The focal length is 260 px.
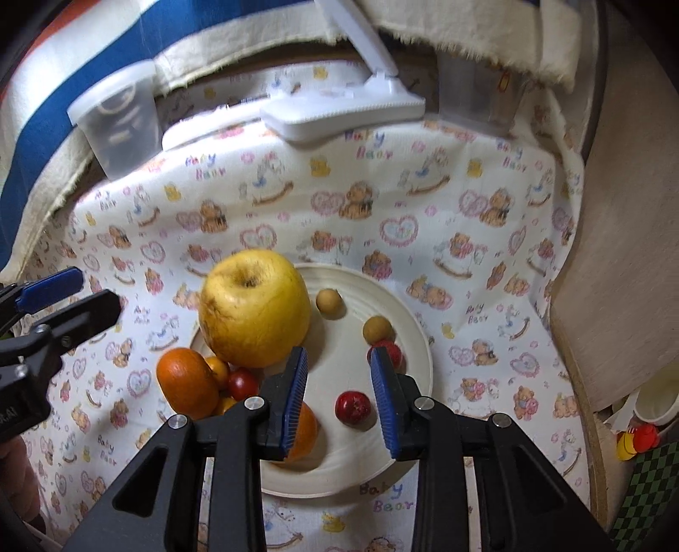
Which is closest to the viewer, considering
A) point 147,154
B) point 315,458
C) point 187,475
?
point 187,475

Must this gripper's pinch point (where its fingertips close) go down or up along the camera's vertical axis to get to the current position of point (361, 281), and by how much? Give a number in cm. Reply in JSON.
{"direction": "up", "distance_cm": 4.1}

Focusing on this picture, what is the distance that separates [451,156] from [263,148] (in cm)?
15.0

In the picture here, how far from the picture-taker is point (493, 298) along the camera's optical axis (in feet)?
0.843

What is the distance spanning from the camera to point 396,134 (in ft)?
0.559

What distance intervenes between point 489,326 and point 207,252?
0.313 meters

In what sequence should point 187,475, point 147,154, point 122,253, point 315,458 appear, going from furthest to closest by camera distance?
point 122,253, point 147,154, point 315,458, point 187,475

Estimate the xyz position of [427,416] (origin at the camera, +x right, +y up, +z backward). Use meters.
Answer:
(0.026, -0.039, -0.068)

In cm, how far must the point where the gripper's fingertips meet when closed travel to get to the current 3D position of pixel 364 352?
8.3

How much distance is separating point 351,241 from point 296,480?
8.10 inches

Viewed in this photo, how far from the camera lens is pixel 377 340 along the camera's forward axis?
0.204 metres

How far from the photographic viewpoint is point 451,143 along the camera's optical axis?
0.172 meters

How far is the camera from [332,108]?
0.499 ft

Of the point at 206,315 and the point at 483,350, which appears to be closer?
the point at 206,315

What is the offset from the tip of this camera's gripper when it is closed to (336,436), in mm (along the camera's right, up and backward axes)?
(-3, -71, -37)

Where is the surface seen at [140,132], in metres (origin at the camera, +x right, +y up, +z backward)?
(-0.192, 0.148, -0.162)

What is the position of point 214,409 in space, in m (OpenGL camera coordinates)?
(-0.085, -0.084, -0.148)

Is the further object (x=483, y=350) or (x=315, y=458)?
(x=483, y=350)

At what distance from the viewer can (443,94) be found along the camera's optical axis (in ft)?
0.576

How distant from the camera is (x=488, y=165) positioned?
7.13 inches

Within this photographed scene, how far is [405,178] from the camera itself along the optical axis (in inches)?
7.67

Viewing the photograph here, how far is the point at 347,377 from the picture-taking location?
0.195m

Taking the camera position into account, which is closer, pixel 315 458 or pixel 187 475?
pixel 187 475

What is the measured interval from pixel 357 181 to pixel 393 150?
0.128ft

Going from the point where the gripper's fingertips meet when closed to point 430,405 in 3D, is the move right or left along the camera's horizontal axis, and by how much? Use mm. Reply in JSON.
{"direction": "right", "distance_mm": 27}

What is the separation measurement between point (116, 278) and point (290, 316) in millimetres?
281

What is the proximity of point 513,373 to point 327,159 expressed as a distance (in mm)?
251
